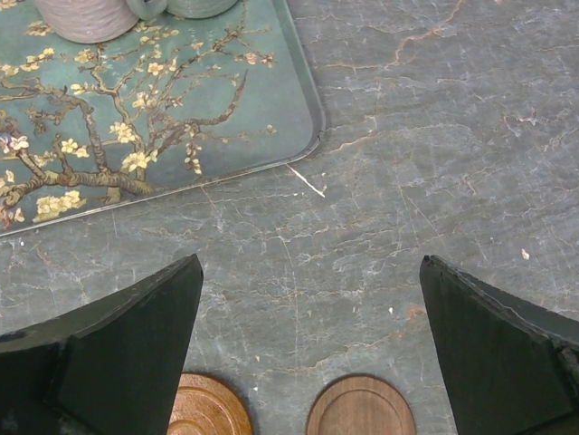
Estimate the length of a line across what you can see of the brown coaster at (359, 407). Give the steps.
Actual size ~ 7.7 cm
Opposite edges: (314, 405), (407, 405)
Size in pixels = 407 - 314 = 93 px
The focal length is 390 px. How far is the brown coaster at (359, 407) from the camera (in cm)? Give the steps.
Distance = focal length * actual size / size in pixels = 390 * 7.7 / 93 = 32.3 cm
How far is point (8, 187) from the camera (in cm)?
35.5
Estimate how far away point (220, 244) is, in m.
0.357
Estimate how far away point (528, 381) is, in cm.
7.5
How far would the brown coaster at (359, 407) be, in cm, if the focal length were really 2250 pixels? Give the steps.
Distance = focal length * actual size / size in pixels = 2250 * 7.7 / 93 = 186.3 cm
